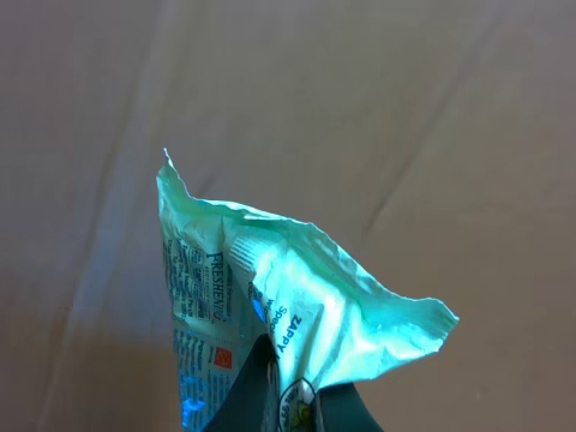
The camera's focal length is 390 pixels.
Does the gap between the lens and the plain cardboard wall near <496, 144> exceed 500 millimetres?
No.
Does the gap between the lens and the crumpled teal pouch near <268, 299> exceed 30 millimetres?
Yes.
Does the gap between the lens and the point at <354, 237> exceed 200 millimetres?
Yes.
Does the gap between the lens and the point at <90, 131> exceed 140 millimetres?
Yes.
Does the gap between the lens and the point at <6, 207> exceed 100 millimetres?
Yes.
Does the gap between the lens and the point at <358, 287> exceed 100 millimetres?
No.
